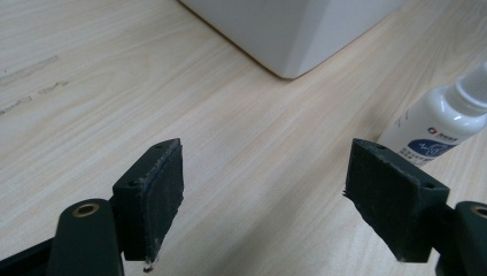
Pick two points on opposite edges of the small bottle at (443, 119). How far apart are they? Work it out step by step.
Real span: about 3.0 cm
Opposite edges: (427, 93), (457, 143)
Span in the image = sqrt((457 - 427)^2 + (143 - 93)^2) = 58 px
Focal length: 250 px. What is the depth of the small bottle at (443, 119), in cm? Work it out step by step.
Depth = focal length * real span / span in the image = 250 * 3.0 / 58 = 12.9 cm
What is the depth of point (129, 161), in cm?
14.5
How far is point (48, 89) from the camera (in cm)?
16.4
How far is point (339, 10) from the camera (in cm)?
15.4
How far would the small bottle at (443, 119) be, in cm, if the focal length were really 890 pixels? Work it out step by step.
Depth = focal length * real span / span in the image = 890 * 3.0 / 58 = 46.0 cm
